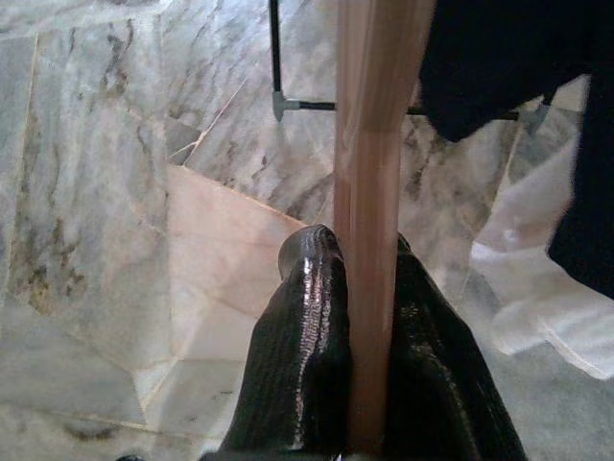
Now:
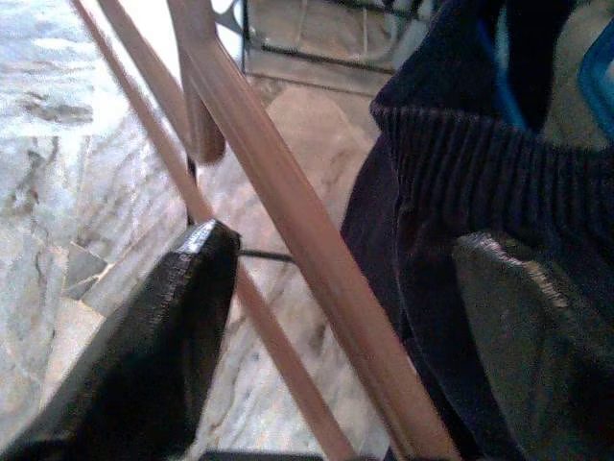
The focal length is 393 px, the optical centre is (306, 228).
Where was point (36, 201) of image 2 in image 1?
[126, 81]
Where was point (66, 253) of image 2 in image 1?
[162, 125]
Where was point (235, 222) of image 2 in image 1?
[316, 83]
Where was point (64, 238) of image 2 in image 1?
[158, 112]
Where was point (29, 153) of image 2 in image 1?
[109, 38]
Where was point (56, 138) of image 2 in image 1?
[129, 21]
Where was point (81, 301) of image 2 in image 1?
[184, 165]
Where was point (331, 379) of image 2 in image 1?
[431, 221]
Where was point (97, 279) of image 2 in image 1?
[195, 146]
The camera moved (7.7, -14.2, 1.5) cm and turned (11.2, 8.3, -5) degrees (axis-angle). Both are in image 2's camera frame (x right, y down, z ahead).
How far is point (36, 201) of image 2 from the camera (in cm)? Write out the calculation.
In image 1: (126, 81)
Lens distortion: small
With the camera's turn undone = (126, 81) rotated by (-11.2, -8.3, 5) degrees = (76, 138)
Shift in y = 138 − 201 = -63 px
Pixels from centre = 138 − 228 = -90 px
Depth = (focal length × move down − pixels from centre × move ahead) / shift = (393 × (-14.2) − (-90) × 1.5) / (-63) = (-5580.6 − (-135)) / (-63) = -5445.6 / (-63) = 86.4 cm
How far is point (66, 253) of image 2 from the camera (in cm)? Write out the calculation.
In image 1: (162, 125)
Lens distortion: small
With the camera's turn undone = (162, 125) rotated by (-11.2, -8.3, 5) degrees = (107, 185)
Shift in y = 185 − 253 = -68 px
Pixels from centre = 185 − 228 = -43 px
Depth = (focal length × move down − pixels from centre × move ahead) / shift = (393 × (-14.2) − (-43) × 1.5) / (-68) = (-5580.6 − (-64.5)) / (-68) = -5516.1 / (-68) = 81.1 cm
